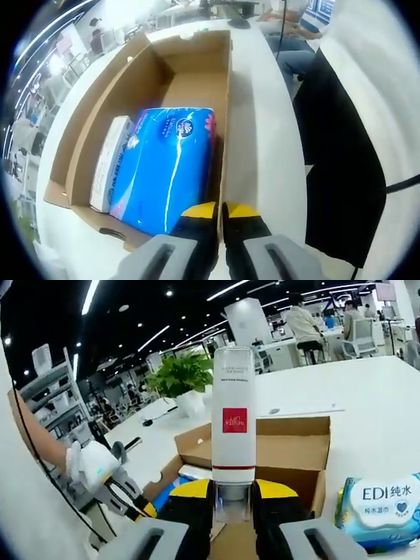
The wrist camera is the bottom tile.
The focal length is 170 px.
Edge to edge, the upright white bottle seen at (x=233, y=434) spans 27 mm.
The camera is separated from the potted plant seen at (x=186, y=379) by 758 mm.
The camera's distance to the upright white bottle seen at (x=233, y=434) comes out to 103 mm.
